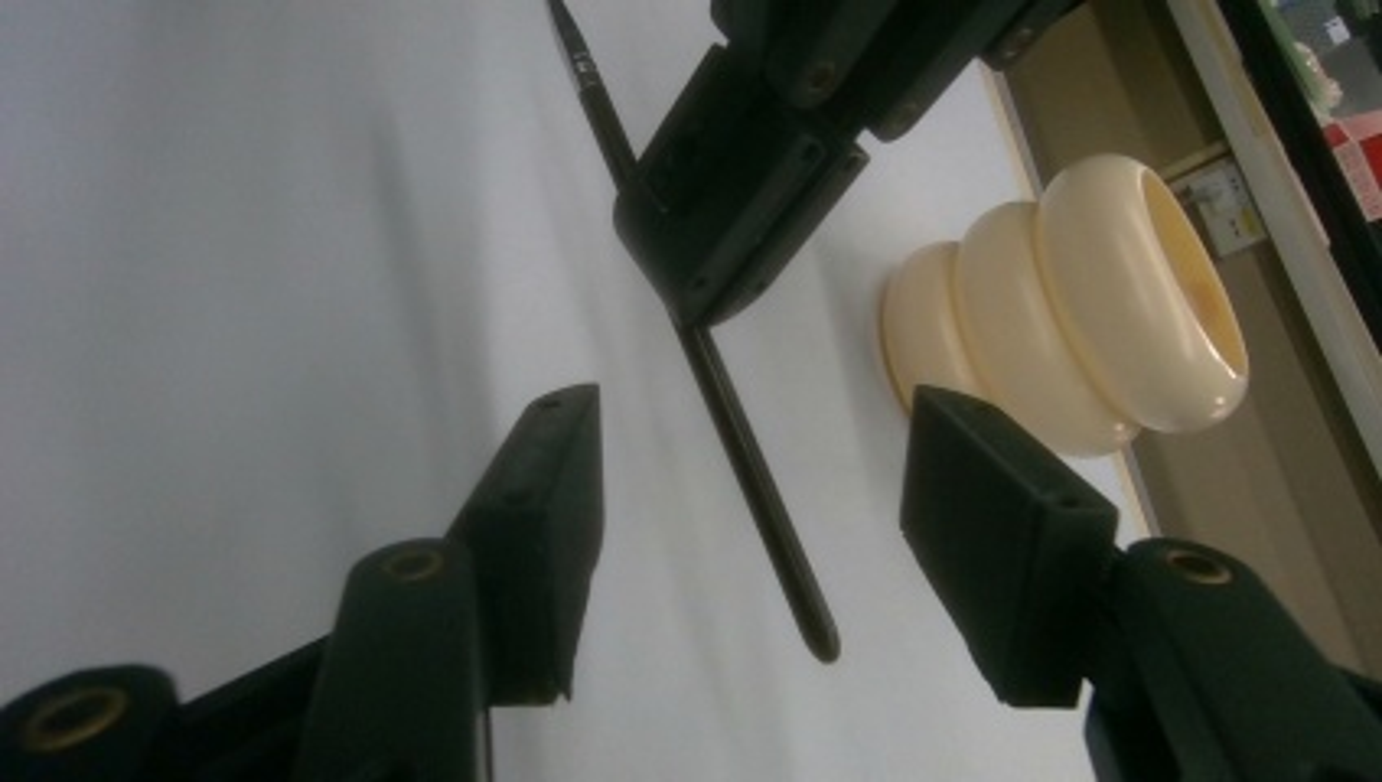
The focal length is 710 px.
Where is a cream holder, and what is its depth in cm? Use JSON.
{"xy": [1057, 317], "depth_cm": 23.1}
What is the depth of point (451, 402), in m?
0.151
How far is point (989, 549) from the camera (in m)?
0.084
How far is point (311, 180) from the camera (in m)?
0.143
